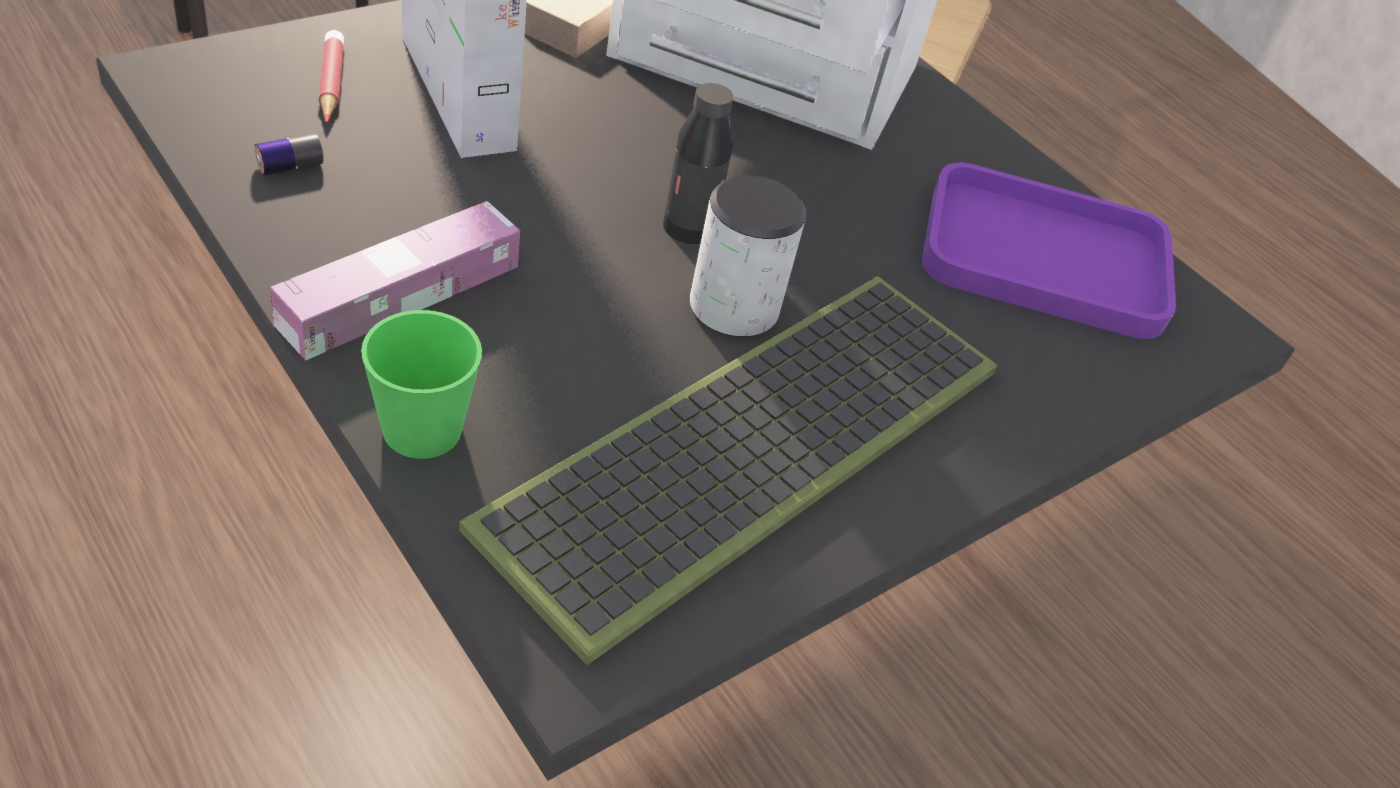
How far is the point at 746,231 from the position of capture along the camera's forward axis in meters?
0.924

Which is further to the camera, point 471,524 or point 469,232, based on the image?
point 469,232

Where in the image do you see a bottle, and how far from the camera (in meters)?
[699, 162], 1.014 meters

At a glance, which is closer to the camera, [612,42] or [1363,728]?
[612,42]

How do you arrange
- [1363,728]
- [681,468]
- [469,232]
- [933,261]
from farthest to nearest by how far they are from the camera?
1. [1363,728]
2. [933,261]
3. [469,232]
4. [681,468]

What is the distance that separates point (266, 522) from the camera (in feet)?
6.112

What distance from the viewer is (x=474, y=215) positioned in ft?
3.258

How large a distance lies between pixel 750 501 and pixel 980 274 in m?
0.342

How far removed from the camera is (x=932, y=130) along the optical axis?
1.258 meters

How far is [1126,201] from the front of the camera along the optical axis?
9.238ft

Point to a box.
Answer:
(393,278)

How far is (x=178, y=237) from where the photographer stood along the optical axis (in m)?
2.252

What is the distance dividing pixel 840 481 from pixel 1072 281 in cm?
35.3

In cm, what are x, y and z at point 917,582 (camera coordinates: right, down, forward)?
(34.3, 29.7, 197.8)

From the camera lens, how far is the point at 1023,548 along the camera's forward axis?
2.062 m

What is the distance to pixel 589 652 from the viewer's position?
2.516 ft

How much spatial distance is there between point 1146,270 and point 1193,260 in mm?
1694

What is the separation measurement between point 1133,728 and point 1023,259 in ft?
3.327

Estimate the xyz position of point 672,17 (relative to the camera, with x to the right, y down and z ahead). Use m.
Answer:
(-0.026, -0.357, 1.190)
